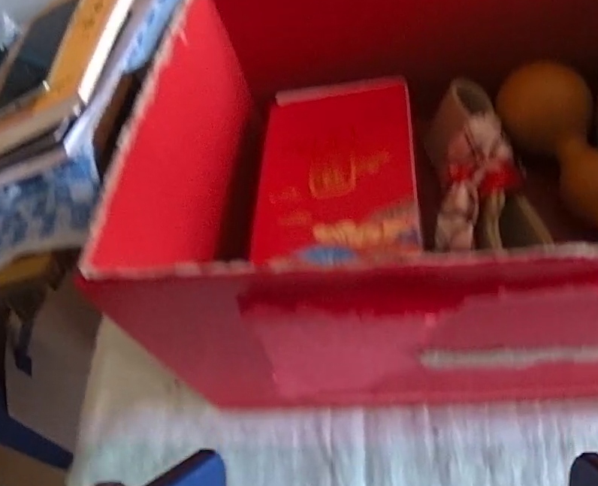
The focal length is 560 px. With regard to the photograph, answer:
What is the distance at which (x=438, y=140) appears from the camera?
0.317 meters

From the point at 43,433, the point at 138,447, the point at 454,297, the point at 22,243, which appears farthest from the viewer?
the point at 43,433

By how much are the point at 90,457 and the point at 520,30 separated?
0.344 meters

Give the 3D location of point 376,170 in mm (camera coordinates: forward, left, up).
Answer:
(277, -38, 36)

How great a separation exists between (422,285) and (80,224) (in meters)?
0.328

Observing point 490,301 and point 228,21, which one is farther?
point 228,21

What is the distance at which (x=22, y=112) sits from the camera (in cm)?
46.5

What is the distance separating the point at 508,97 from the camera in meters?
0.292

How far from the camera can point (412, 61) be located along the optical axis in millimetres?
317

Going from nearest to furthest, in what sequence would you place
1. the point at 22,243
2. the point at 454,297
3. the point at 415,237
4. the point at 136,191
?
the point at 454,297 < the point at 136,191 < the point at 415,237 < the point at 22,243

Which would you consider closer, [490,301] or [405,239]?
[490,301]

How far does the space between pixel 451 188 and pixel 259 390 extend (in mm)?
139

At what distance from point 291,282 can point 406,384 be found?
0.315ft

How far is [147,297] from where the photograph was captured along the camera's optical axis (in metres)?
0.186

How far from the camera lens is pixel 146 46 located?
538 millimetres

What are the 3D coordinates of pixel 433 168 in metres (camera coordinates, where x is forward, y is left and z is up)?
(0.321, -0.078, 0.045)

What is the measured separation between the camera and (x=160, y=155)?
24.4 cm

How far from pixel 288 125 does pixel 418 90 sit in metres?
0.086

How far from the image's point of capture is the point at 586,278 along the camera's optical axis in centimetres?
14.5

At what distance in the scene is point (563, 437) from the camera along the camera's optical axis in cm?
22.4

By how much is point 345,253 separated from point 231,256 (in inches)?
2.78

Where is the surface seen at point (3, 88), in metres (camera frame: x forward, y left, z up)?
(0.496, 0.303, 0.163)

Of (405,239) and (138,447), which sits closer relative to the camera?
(405,239)
